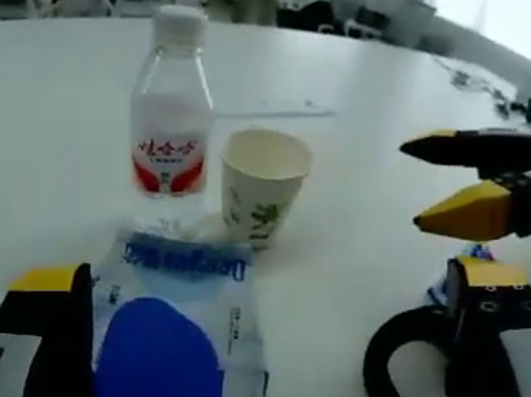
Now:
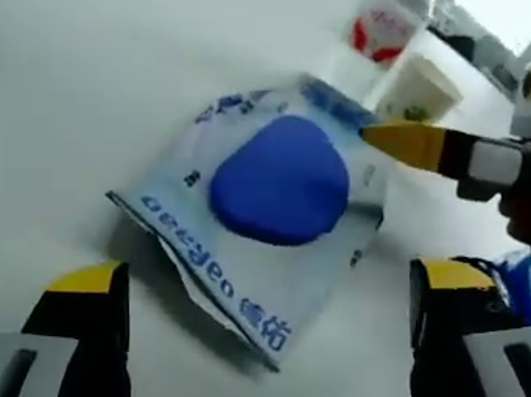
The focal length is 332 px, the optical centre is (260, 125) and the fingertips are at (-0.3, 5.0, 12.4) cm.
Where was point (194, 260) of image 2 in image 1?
out of view
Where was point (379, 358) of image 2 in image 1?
out of view
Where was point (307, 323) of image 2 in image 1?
out of view
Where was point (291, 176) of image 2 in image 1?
[158, 374]
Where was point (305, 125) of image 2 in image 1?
[146, 303]
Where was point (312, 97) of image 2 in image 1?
[139, 259]
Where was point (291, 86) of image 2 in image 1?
[112, 256]
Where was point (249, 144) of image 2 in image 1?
[102, 360]
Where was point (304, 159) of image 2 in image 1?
[162, 345]
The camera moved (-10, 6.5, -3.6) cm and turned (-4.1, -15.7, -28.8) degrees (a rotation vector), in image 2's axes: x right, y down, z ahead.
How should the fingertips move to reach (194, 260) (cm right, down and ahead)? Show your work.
Match in image 1: out of view, so can't triangulate
Estimated depth ≈ 12.2 cm
Right of the camera ≈ -2.6 cm
Down from the camera ≈ 5.4 cm
Offset = (right, down, depth) − fingertips = (-2.6, 5.4, 12.2) − (-0.3, 5.0, 12.4) = (-2.3, 0.4, -0.2) cm
Between the fingers? maybe
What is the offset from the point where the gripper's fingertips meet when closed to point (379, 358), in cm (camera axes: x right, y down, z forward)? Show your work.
Match in image 1: out of view, so can't triangulate
Estimated depth ≈ 14.3 cm
Right of the camera ≈ 6.7 cm
Down from the camera ≈ 13.1 cm
Offset = (right, down, depth) − fingertips = (6.7, 13.1, 14.3) − (-0.3, 5.0, 12.4) = (7.0, 8.1, 1.9) cm
Between the fingers? no
